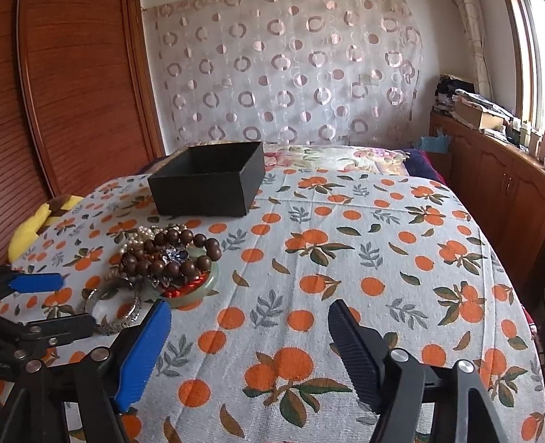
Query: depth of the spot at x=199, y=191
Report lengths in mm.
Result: That's 287 mm.
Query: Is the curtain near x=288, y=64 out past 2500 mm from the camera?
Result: no
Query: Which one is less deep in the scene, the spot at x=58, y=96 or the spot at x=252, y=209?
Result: Looks like the spot at x=252, y=209.
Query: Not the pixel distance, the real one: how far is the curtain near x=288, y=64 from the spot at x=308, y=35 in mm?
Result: I get 316 mm.
